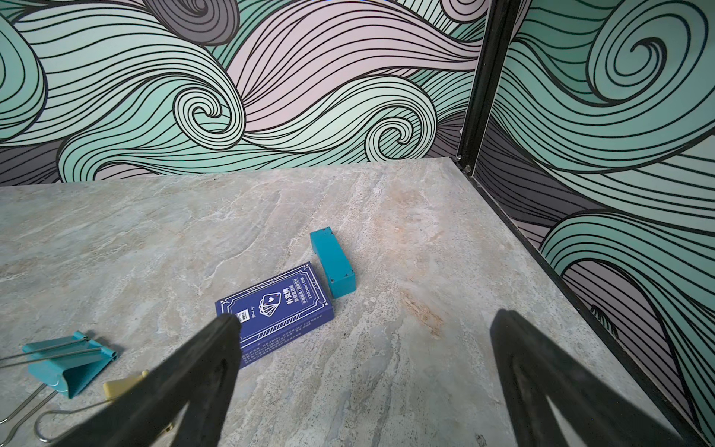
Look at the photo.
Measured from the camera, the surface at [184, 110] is 17 inches away.
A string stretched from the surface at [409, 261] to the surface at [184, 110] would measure 17 inches.
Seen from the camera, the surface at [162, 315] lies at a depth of 10 inches.
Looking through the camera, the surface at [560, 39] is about 12 inches away.
